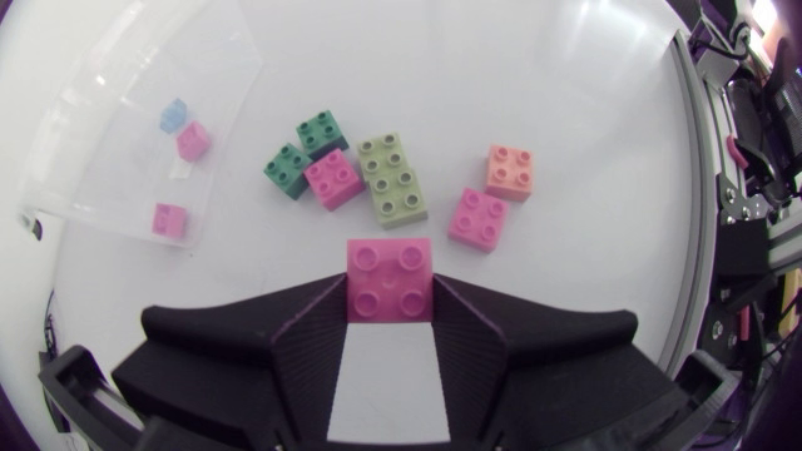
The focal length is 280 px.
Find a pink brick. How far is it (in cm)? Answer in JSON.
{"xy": [390, 278], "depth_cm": 9.4}
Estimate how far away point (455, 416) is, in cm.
6.5
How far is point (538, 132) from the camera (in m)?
0.201
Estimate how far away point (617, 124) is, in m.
0.192
